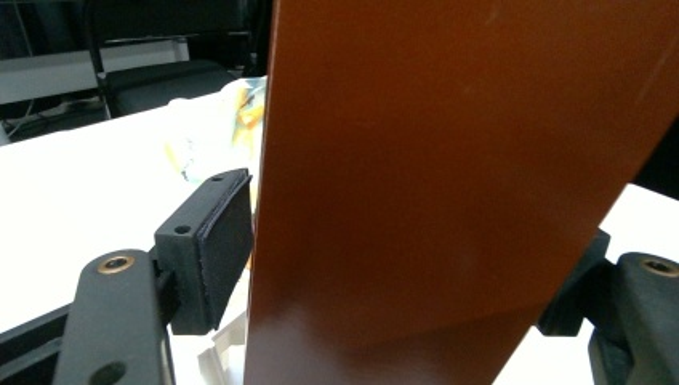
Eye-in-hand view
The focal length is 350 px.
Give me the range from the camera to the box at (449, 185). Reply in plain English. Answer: The z-distance from the camera to the box at (449, 185) is 57 mm.
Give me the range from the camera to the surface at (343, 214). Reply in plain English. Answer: The z-distance from the camera to the surface at (343, 214) is 60 mm.
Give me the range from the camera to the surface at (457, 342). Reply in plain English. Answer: The z-distance from the camera to the surface at (457, 342) is 74 mm.
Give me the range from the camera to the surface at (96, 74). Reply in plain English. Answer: The z-distance from the camera to the surface at (96, 74) is 867 mm.
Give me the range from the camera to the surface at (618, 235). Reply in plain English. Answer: The z-distance from the camera to the surface at (618, 235) is 313 mm.
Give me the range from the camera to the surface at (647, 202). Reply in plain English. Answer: The z-distance from the camera to the surface at (647, 202) is 359 mm.
